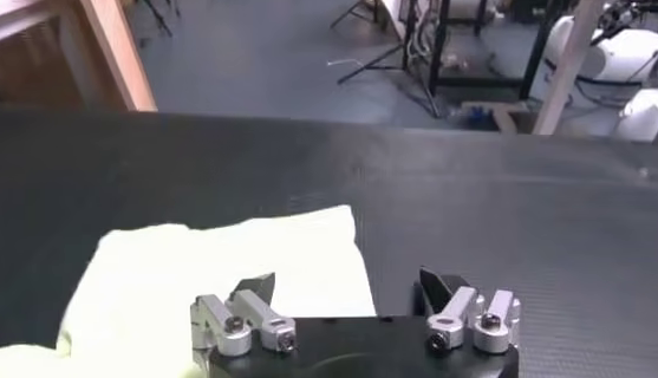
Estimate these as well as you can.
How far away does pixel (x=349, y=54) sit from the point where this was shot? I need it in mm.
2532
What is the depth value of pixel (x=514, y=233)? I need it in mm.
257
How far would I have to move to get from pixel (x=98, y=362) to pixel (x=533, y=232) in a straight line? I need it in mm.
262
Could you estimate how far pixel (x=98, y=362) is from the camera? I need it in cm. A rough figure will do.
19
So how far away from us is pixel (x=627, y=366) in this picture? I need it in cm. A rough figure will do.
19
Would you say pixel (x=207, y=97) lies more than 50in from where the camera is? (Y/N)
Y
